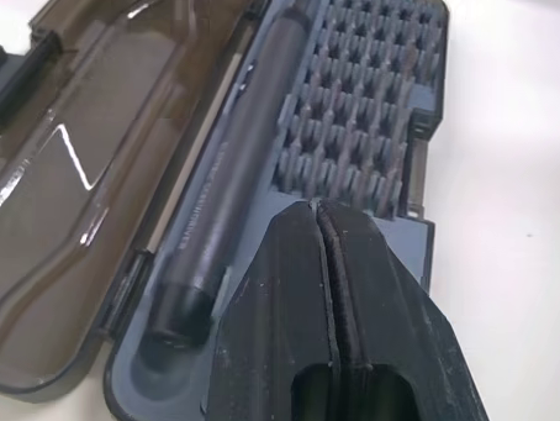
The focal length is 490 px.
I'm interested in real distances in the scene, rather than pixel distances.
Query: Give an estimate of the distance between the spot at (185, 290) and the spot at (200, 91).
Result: about 9.4 centimeters
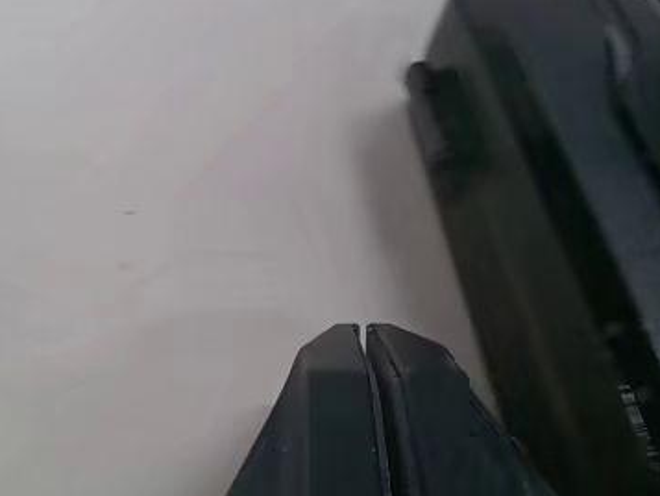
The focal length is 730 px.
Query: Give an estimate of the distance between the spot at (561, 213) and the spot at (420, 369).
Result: about 3.9 centimeters
